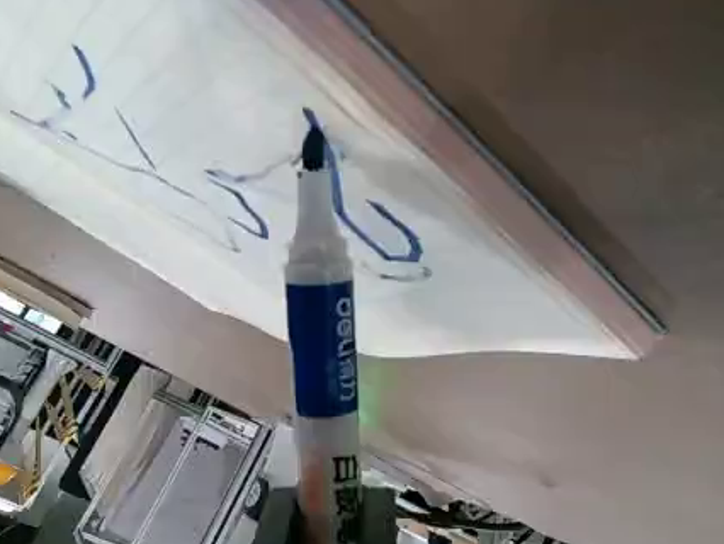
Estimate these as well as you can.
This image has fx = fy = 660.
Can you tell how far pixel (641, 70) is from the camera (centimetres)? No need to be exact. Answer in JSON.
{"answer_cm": 9}
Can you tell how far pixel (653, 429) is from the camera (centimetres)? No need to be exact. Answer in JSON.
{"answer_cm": 23}
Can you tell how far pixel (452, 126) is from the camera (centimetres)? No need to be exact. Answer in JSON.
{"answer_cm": 12}
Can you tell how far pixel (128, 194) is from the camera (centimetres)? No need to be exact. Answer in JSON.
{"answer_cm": 22}
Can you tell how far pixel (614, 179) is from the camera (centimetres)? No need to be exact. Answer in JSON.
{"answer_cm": 12}
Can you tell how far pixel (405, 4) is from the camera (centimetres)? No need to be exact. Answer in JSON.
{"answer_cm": 10}
